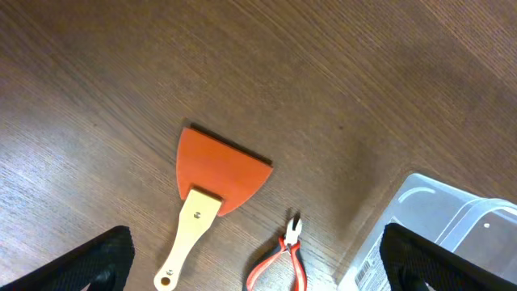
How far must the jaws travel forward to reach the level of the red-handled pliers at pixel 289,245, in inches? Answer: 5.4 in.
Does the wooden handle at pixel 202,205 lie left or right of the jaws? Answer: Left.
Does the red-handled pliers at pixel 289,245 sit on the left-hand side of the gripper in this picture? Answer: No.
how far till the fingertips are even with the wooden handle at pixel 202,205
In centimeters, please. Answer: 14.1 cm.
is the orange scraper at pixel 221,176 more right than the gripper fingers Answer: No.
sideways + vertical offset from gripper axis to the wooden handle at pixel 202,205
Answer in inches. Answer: Left 2.3 in; down 3.9 in.
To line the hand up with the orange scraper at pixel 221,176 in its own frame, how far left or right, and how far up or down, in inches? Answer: Left 1.5 in; down 2.9 in.
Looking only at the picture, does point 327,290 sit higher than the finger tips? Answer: No.
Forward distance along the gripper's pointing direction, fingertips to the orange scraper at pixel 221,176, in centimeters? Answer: 15.5 cm.
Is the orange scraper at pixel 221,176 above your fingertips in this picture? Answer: Yes.
